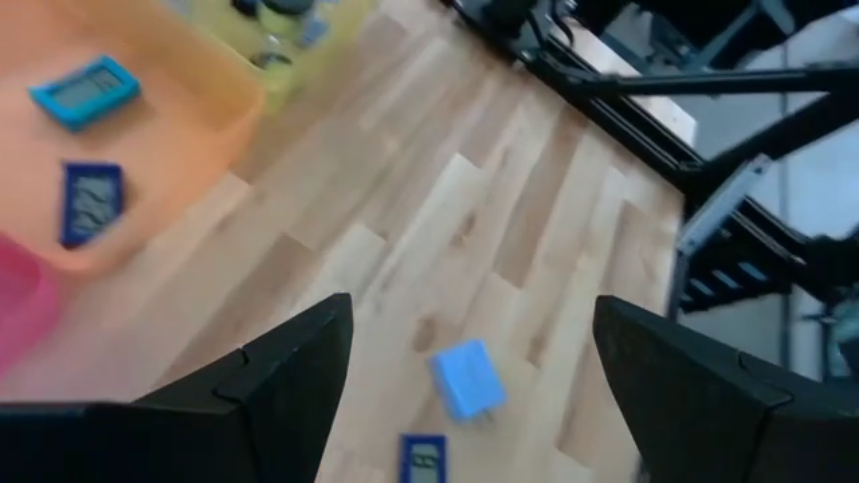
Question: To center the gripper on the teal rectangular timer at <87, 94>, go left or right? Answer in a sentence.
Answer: For the teal rectangular timer at <87, 94>, it's left.

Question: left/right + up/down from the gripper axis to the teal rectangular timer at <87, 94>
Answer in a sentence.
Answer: Move 27.6 cm left and 5.2 cm up.

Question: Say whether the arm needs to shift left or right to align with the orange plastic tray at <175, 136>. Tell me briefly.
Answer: Left, no doubt.

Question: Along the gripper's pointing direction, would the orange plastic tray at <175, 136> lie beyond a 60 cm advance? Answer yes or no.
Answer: no

